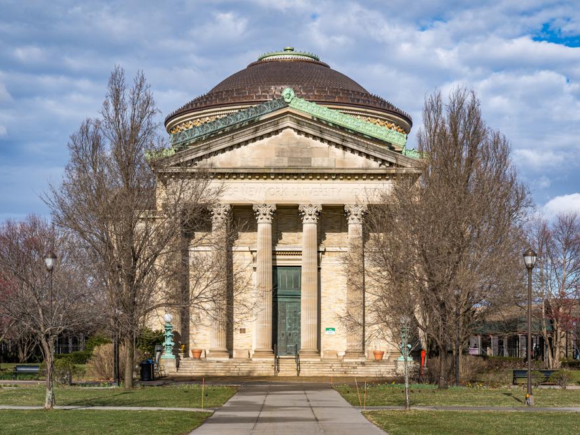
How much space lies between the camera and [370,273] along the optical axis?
40.7 metres

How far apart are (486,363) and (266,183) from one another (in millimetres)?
14900

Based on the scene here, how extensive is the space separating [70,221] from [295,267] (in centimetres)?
1725

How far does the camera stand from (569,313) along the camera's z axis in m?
65.4

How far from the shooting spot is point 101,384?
34118 millimetres

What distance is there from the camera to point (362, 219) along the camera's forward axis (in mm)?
44536

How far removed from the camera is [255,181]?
1755 inches

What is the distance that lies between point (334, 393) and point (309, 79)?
31469 mm

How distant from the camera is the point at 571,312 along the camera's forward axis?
225ft

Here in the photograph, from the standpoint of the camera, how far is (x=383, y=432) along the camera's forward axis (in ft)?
61.4

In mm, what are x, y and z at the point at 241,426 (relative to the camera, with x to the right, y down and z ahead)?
(-1149, 4996, 19946)

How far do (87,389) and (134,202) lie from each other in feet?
23.7

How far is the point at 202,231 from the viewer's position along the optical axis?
46.5 m

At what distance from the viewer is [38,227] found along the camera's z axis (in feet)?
256

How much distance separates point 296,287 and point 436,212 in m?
14.4

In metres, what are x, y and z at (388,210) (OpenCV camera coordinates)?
(4.61, -0.32, 38.75)

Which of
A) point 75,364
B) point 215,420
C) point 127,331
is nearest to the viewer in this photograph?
point 215,420

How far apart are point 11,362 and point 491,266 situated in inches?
1961

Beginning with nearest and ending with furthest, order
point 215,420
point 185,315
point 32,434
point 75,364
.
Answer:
point 32,434
point 215,420
point 185,315
point 75,364

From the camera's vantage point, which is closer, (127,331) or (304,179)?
(127,331)

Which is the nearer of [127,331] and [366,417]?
[366,417]

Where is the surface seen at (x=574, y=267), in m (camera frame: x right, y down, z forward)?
(24.14, 4.24, 70.52)

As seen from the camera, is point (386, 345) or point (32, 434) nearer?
point (32, 434)
